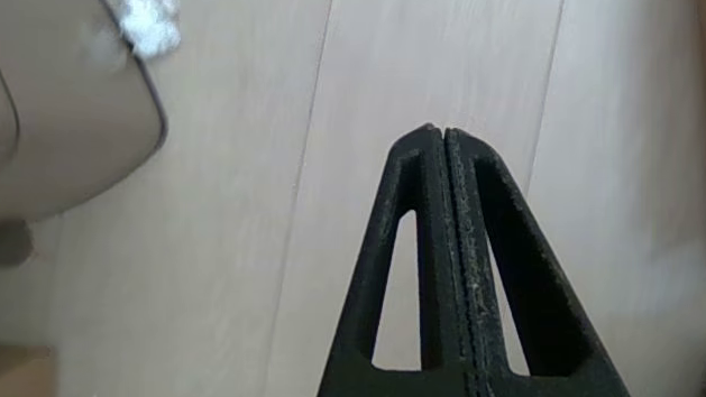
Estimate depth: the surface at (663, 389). ~63.8 cm
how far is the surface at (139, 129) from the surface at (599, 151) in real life ~37.6 cm
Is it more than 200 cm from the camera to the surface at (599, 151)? No
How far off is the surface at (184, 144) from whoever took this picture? ~64.1 cm
